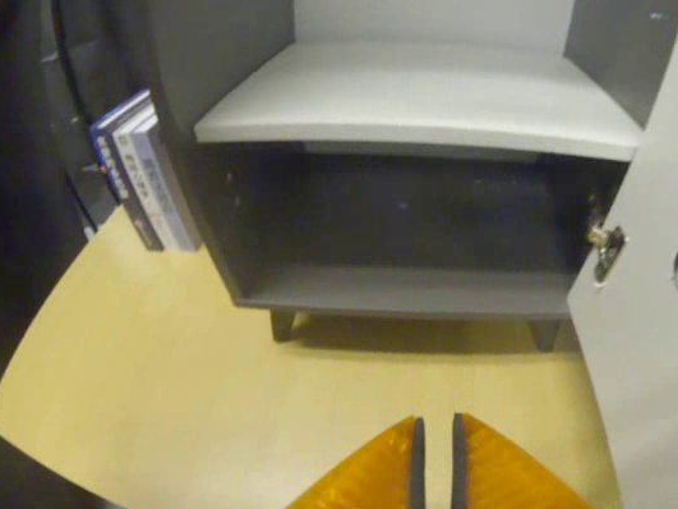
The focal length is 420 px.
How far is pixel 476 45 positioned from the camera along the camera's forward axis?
0.440 meters

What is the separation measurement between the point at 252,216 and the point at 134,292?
0.306 m

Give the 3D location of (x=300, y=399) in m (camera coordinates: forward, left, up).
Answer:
(0.433, 0.049, -0.179)

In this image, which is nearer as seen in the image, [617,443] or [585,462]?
[617,443]

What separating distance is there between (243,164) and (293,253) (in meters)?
0.124

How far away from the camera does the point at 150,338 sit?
52.3cm

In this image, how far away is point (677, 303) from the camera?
0.186 m

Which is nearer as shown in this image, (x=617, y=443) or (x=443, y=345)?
(x=617, y=443)

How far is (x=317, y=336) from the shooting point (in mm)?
493

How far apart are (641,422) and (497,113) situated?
0.273 m

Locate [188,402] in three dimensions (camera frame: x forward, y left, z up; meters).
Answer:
(0.445, 0.187, -0.192)

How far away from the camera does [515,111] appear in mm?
274

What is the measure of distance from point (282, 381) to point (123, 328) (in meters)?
0.271

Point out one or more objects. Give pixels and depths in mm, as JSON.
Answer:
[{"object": "wooden worktop", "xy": [165, 386], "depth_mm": 463}, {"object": "shelf", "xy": [420, 105], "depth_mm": 284}]

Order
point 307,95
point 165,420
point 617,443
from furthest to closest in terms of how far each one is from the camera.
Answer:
point 165,420, point 307,95, point 617,443

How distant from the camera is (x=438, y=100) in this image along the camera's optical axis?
0.292 meters

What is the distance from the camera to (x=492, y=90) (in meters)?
0.310

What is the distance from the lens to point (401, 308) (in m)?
0.374
